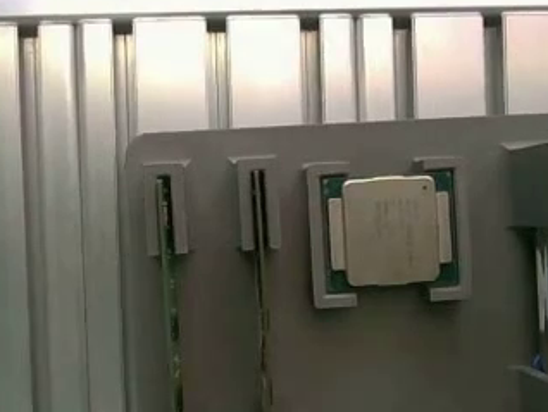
sensor-to-spot at pixel [292, 362] distance (inches): 11.1
the spot at pixel [26, 380] camera depth (inches): 11.0
the spot at pixel [473, 31] to the spot at pixel [250, 254] dist (inches): 5.4
line length the spot at pixel [321, 226] to the spot at pixel [330, 50] (inches): 3.1
the spot at pixel [330, 50] distance from viewpoint (inches): 11.7
depth reading for the spot at pixel [473, 31] (inches): 11.9
